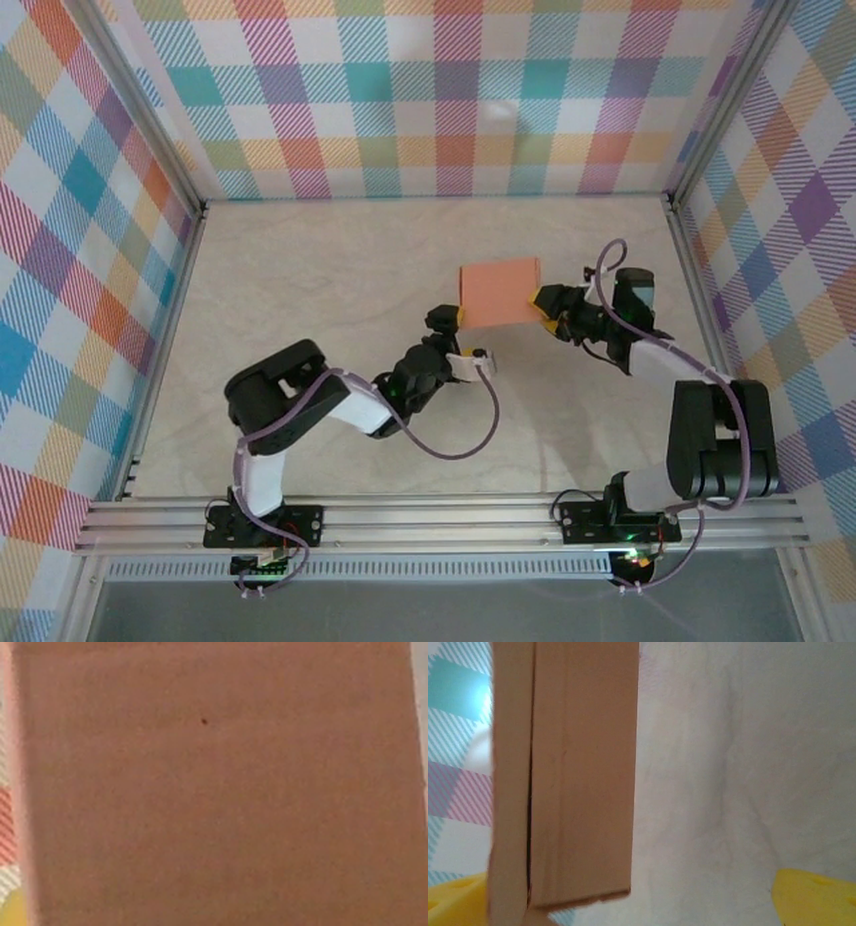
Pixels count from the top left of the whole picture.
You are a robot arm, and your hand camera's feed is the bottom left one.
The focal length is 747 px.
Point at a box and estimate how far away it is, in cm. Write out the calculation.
Position in the image: (217, 722)
Endpoints: (6, 719), (413, 683)
Apparent span = sqrt((413 - 6)**2 + (719 - 683)**2) = 409 px
Actual span ~ 4.1 cm
Distance from the camera = focal length * actual span / apparent span = 747 * 4.1 / 409 = 7.5 cm
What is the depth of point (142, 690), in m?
0.07
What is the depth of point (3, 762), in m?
0.83
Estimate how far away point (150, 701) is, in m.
0.07
